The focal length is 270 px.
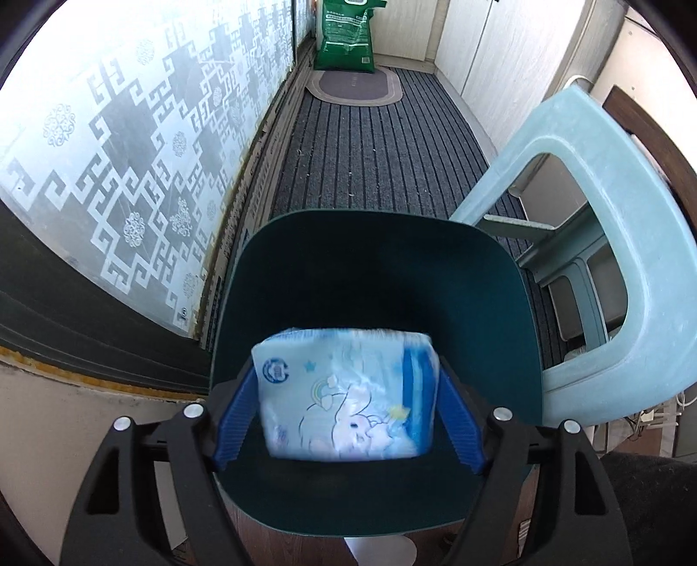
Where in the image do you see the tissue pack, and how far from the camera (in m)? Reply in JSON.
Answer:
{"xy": [344, 396], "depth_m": 0.097}

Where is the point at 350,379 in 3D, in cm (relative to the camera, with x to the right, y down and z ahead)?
(0.2, 3.5, 9.9)

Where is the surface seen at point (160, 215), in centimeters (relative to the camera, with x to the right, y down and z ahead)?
(-17.7, -6.9, 20.4)

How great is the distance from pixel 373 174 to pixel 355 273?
1.432 ft

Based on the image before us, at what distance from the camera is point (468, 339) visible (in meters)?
0.260

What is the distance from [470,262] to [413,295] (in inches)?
3.60

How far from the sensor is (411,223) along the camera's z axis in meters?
0.204

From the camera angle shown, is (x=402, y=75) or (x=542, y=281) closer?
(x=542, y=281)

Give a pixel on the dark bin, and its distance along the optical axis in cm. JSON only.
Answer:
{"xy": [492, 279], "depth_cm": 21.2}

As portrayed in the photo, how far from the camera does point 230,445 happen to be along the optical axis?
0.228ft

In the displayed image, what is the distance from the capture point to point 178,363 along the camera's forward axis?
224 millimetres

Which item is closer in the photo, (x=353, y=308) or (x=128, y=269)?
(x=128, y=269)

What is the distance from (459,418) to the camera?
0.261 ft

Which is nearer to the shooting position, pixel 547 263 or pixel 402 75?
pixel 547 263

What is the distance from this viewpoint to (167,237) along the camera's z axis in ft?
0.732

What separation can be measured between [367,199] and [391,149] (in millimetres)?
218

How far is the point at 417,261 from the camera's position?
0.246 metres

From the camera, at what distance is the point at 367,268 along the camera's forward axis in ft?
0.857

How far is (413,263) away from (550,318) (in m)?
0.480
